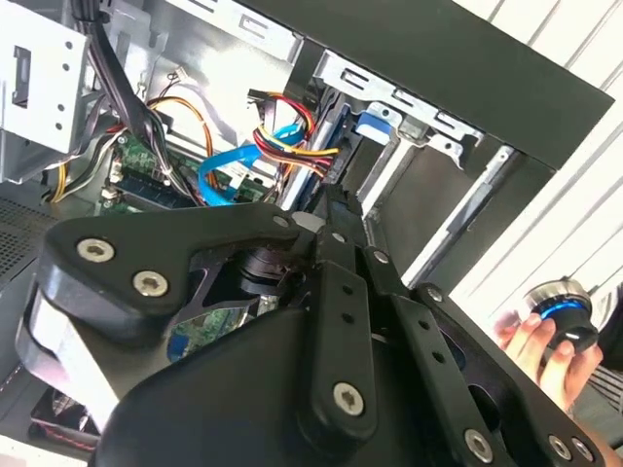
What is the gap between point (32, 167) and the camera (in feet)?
0.750

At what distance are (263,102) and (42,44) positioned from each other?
10.2cm

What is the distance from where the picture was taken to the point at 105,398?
6.1cm

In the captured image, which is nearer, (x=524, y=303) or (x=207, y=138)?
(x=207, y=138)

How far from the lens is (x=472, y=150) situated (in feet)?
0.598

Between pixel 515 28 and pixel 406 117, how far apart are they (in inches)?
7.73

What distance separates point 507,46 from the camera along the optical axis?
5.98 inches

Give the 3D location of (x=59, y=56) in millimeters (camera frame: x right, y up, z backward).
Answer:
(-113, 79, -173)

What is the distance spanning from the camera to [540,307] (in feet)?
1.360

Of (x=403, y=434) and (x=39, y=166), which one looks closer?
(x=403, y=434)

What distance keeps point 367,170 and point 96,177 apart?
11.40 inches

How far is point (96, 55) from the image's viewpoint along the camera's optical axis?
200 millimetres

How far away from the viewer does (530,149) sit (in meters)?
0.173

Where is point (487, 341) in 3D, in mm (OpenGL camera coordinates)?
(49, -30, -105)

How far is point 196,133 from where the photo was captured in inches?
13.72

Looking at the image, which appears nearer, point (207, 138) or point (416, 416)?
point (416, 416)

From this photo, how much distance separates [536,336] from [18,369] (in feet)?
1.705
